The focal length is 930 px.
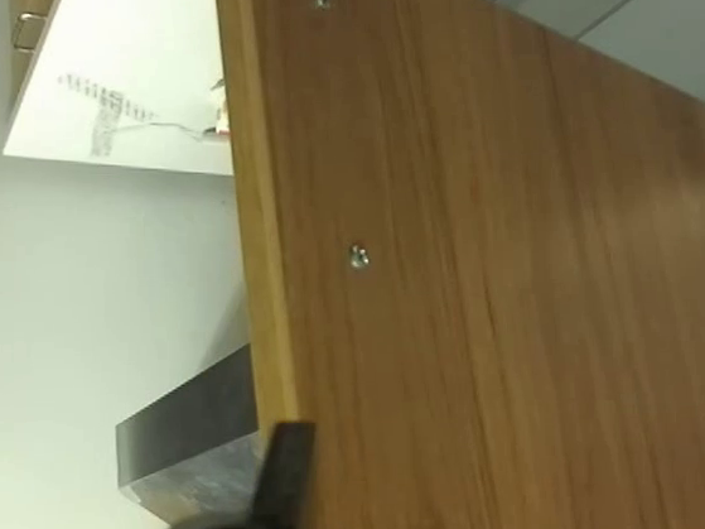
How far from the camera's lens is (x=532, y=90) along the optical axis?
0.43m

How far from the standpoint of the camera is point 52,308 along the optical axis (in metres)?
1.62

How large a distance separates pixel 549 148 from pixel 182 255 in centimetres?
139.2

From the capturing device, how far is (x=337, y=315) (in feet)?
1.02

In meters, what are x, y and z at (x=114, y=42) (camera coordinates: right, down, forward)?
(-0.330, -0.306, 1.324)

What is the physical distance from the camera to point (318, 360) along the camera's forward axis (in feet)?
0.98

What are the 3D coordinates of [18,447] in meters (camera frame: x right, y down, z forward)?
(-0.555, 0.305, 1.537)

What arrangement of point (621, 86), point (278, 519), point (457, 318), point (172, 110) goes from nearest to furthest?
point (278, 519) → point (457, 318) → point (621, 86) → point (172, 110)

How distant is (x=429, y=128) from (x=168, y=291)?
1411mm

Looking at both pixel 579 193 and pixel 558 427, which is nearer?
pixel 558 427

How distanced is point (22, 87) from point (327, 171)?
48.07 inches

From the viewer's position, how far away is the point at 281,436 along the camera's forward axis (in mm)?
145

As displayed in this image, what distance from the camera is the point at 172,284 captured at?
1.74 m

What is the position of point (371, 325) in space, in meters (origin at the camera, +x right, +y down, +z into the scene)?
(0.007, 0.021, 0.320)

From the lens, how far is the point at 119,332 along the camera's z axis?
65.64 inches

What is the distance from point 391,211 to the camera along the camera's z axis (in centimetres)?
34.4

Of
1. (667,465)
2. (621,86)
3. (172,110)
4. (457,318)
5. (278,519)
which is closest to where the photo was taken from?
(278,519)

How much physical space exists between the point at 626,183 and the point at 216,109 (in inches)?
45.17

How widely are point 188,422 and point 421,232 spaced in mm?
546

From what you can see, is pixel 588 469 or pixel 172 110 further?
pixel 172 110

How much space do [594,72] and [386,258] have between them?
207 millimetres

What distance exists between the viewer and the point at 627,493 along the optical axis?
0.39 meters

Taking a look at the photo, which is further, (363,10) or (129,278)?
(129,278)
